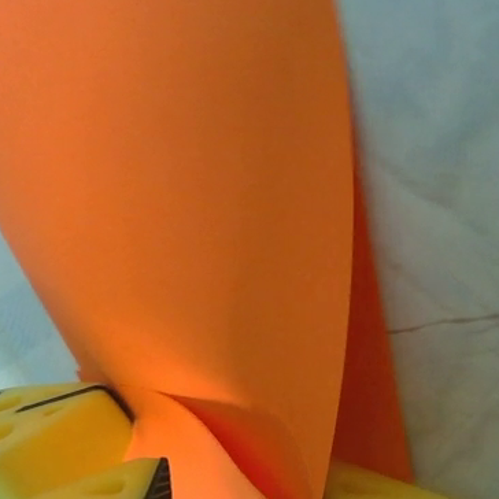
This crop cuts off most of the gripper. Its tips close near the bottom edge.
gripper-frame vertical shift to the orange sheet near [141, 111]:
0.060 metres up.
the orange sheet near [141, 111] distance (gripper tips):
0.063 metres.
